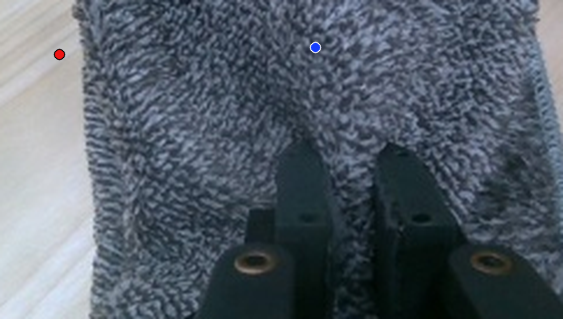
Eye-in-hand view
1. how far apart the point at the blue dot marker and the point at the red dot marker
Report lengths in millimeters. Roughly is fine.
About 82 mm, straight-line.
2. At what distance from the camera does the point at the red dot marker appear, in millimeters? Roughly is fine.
136 mm, roughly.
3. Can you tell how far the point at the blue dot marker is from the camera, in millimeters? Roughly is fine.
It's 88 mm away.
